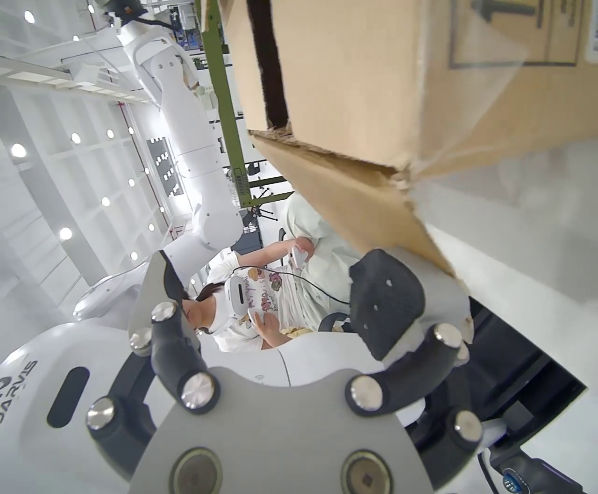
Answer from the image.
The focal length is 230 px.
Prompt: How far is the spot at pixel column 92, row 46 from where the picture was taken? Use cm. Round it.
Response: About 435 centimeters.

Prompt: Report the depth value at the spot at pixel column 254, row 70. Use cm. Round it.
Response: Roughly 19 centimeters from the viewpoint.

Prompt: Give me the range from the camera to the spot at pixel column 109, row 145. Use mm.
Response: That's 5646 millimeters.

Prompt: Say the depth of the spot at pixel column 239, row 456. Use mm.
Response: Looks like 46 millimeters.

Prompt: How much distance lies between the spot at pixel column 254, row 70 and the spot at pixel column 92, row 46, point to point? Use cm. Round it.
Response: My estimate is 719 centimeters.

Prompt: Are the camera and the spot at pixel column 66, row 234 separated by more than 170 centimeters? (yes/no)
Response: yes

